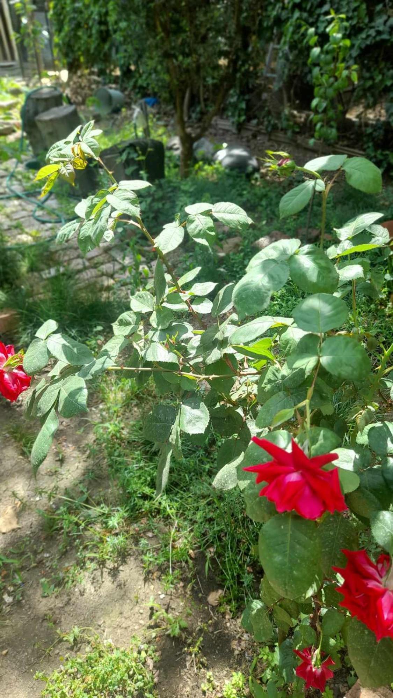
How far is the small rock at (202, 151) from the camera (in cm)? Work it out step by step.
Edge pixels: (204, 138), (204, 161)
Actual span ≈ 23.5 cm
Apparent span = 161 − 138 = 23 px
Focal length ≈ 500 px
Depth = focal length × actual span / apparent span = 500 × 23.5 / 23 = 510.9 cm
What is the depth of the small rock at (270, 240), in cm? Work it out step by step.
Edge pixels: (254, 246), (284, 234)
Actual span ≈ 19.5 cm
Apparent span = √((284 − 254)² + (246 − 234)²) = 32 px
Depth = focal length × actual span / apparent span = 500 × 19.5 / 32 = 304.7 cm
